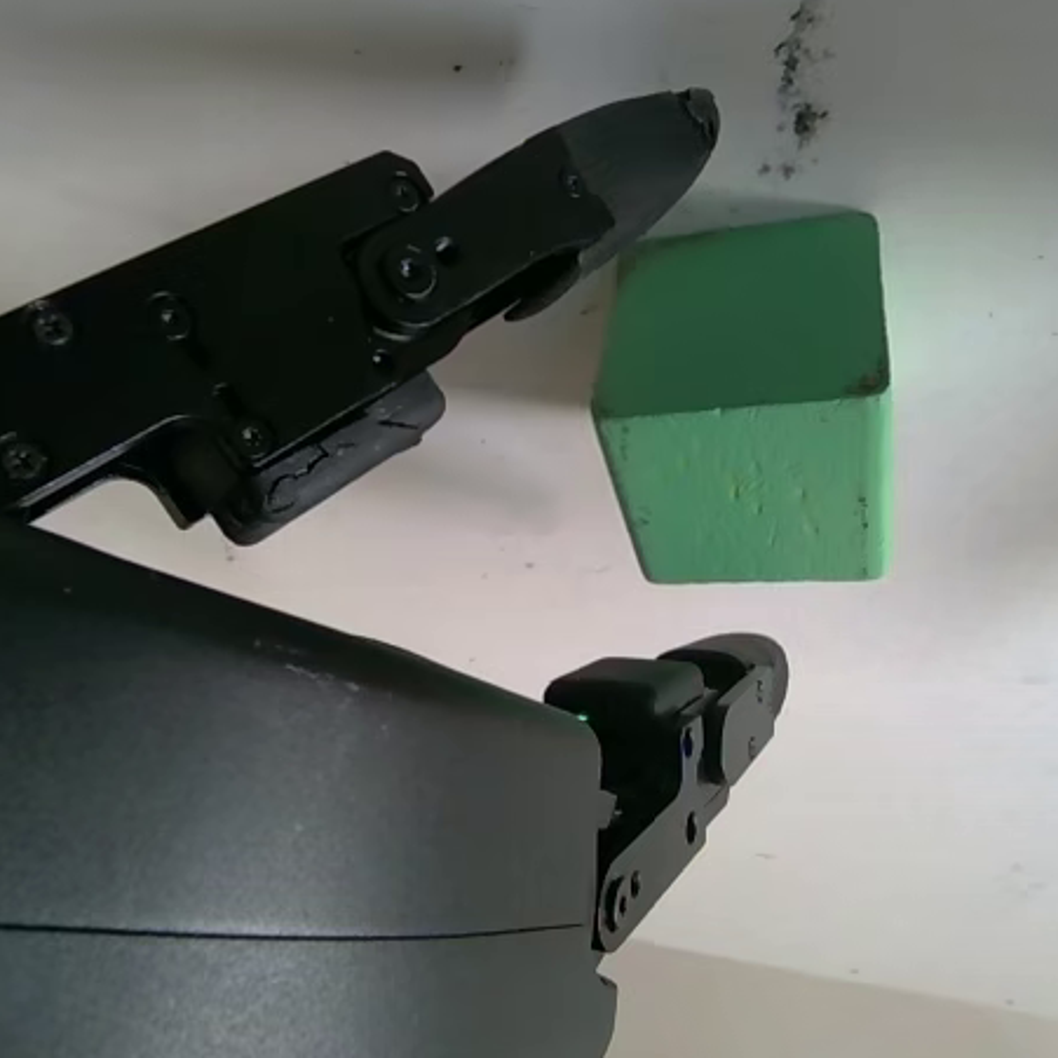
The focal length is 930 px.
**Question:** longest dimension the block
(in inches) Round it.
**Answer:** 3

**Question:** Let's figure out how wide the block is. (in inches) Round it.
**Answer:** 2

